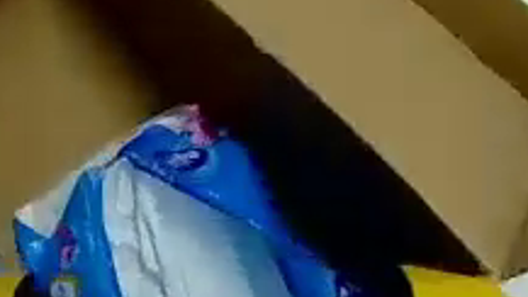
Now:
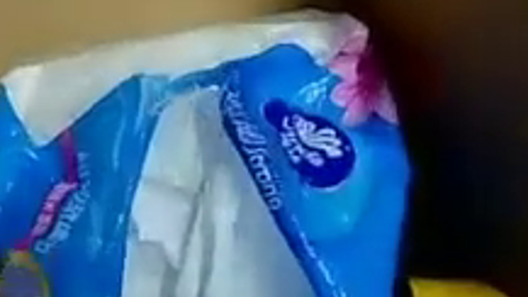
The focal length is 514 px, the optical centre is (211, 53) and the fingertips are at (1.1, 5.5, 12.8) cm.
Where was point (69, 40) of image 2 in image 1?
[39, 187]
